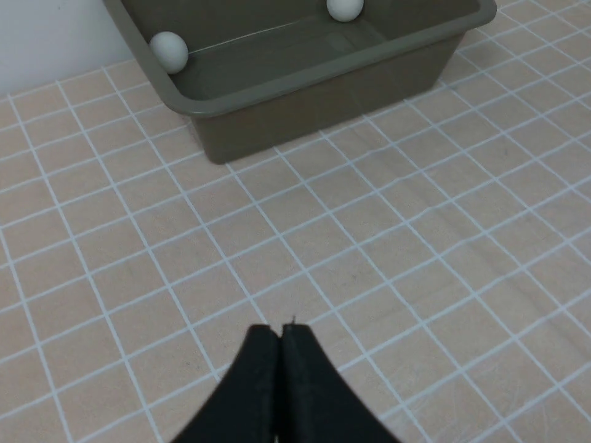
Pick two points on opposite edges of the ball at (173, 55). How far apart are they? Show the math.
Actual size: about 3.9 cm
Edge pixels: (159, 33), (182, 68)
Size in the image = sqrt((182 - 159)^2 + (68 - 33)^2) = 42 px
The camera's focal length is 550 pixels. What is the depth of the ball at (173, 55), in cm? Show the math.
Depth = focal length * actual size / size in the image = 550 * 3.9 / 42 = 51.1 cm
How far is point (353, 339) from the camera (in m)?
0.381
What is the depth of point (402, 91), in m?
0.524
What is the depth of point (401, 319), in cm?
39.1
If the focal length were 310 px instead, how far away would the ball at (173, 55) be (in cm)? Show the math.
Depth = focal length * actual size / size in the image = 310 * 3.9 / 42 = 28.8 cm
